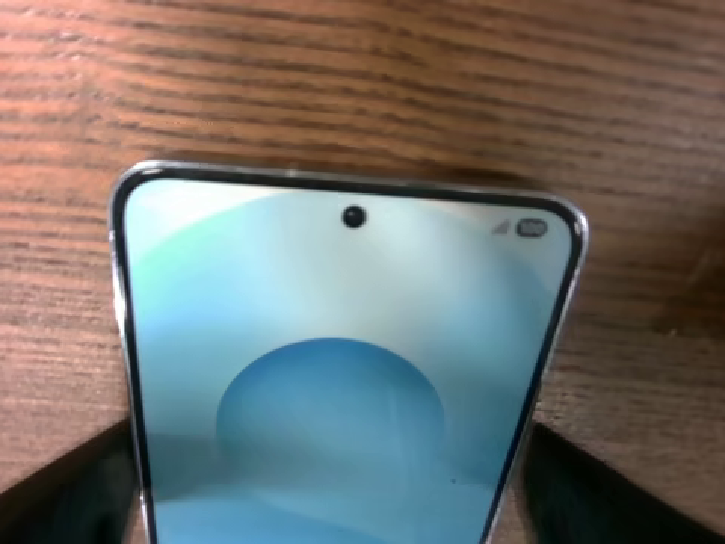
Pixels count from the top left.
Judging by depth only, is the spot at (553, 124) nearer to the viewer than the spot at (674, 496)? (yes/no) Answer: yes
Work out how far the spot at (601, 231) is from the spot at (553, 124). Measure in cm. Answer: 2.1 cm
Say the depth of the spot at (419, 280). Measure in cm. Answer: 7.8 cm
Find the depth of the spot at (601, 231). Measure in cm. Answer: 8.5 cm
